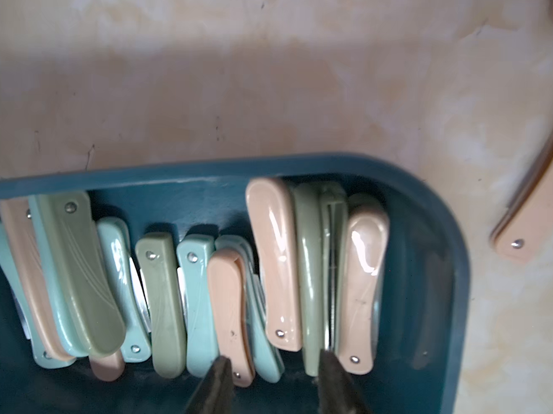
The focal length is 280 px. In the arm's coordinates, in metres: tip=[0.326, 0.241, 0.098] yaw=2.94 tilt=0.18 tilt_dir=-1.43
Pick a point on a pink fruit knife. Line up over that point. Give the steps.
Pink fruit knife: pixel (274, 263)
Spot straight below the gripper: (285, 280)
Gap right in the picture ≈ -0.006 m
Gap up in the picture ≈ 0.009 m
Picture right, in the arm's axes = (cos(yaw), sin(yaw)) = (cos(2.94), sin(2.94)) = (-0.980, 0.200)
Picture up, in the arm's axes = (-sin(yaw), cos(yaw)) = (-0.200, -0.980)
Move = gap right × picture right + gap up × picture up = -0.006 × (-0.980, 0.200) + 0.009 × (-0.200, -0.980) = (0.004, -0.010) m
Goal = tip + move = (0.326, 0.241) + (0.004, -0.010) = (0.330, 0.231) m
Length of the move = √(0.004² + (-0.010)²) = 0.011 m
Lined up already (within 0.02 m)? 0.011 < 0.02, so yes
